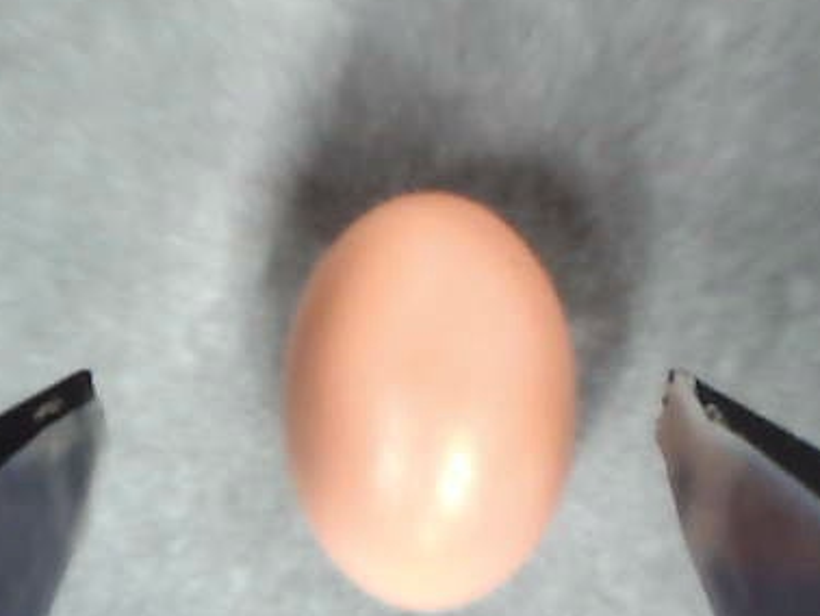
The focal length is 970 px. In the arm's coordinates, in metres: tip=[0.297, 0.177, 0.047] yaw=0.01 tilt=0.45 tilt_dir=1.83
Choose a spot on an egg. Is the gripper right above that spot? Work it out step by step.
Egg: at (430, 398)
Going straight down, the gripper lands at: (383, 396)
Gap right in the picture ≈ 0.007 m
Gap up in the picture ≈ 0.000 m
Picture right, in the arm's axes = (cos(yaw), sin(yaw)) = (cos(0.01), sin(0.01)) = (1.000, 0.010)
Picture up, in the arm's axes = (-sin(yaw), cos(yaw)) = (-0.010, 1.000)
Move = gap right · picture right + gap up · picture up = 0.007 · (1.000, 0.010) + 0.000 · (-0.010, 1.000) = (0.007, 0.000) m
Target = tip + move = (0.297, 0.177) + (0.007, 0.000) = (0.304, 0.177) m
Distance to move = √(0.007² + 0.000²) = 0.007 m
Lined up (within 0.02 m)? 0.007 < 0.02, so yes
